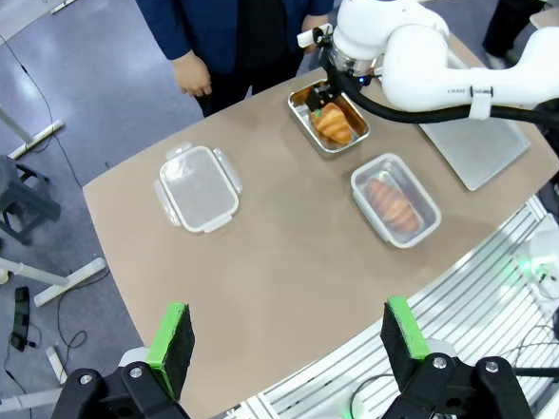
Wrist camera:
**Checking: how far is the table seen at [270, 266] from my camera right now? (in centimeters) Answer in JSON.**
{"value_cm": 68.9}

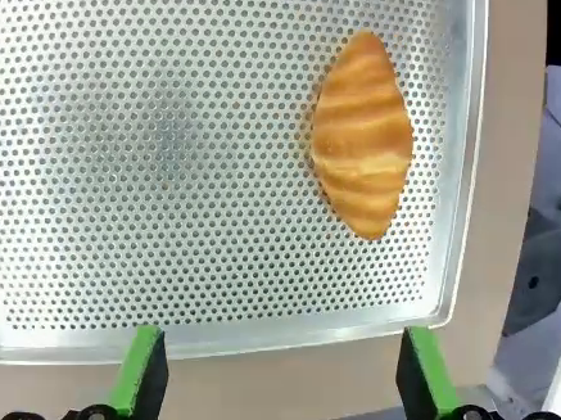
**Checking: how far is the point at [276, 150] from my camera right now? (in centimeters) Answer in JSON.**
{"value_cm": 32.9}

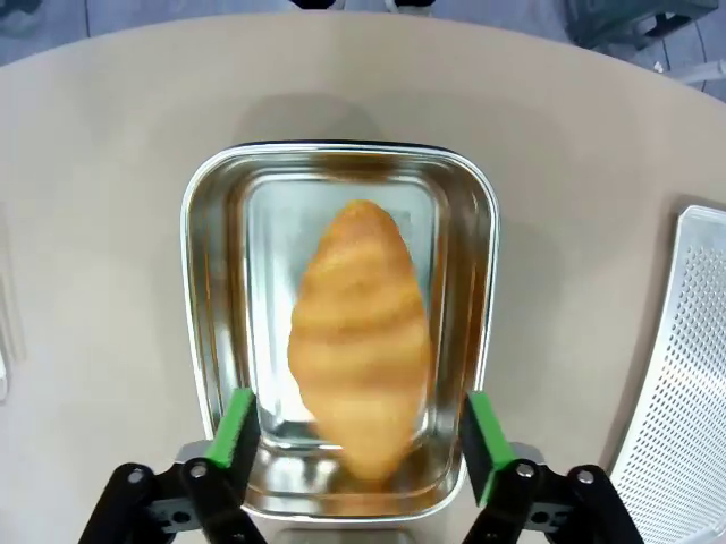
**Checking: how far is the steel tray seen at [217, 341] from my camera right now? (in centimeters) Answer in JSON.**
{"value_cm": 18.7}

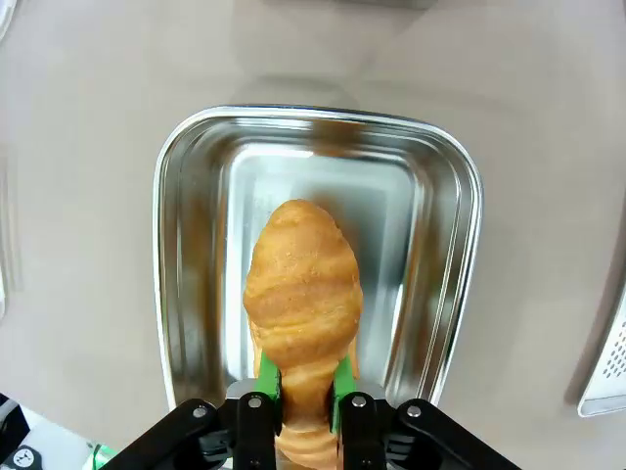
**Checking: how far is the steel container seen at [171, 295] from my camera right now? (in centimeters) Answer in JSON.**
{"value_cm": 15.2}

